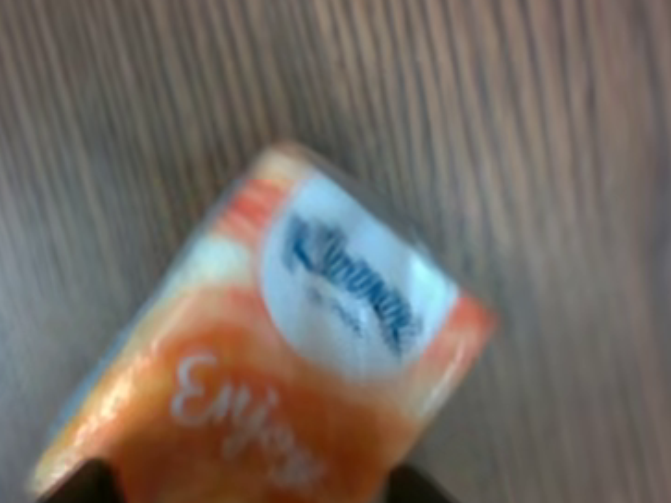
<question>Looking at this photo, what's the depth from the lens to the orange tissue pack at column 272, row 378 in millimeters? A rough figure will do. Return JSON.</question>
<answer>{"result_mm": 94}</answer>
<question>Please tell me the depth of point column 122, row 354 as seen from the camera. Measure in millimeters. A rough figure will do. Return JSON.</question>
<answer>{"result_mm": 94}</answer>
